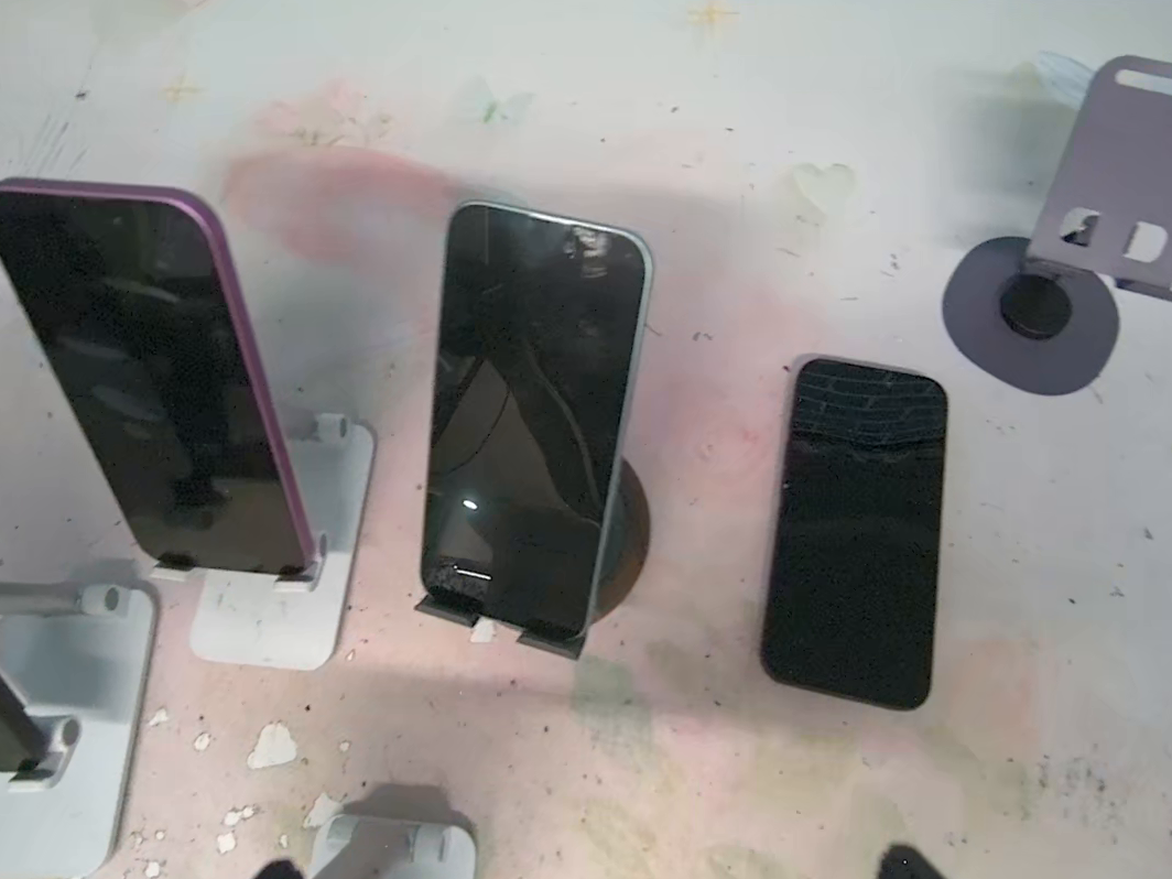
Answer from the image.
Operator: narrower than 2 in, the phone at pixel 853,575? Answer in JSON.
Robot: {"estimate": false}
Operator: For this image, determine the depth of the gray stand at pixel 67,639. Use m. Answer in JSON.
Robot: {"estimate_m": 0.341}
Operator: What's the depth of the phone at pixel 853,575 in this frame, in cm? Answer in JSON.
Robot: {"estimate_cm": 33.6}
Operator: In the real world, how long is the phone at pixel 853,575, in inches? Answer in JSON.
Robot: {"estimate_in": 5.8}
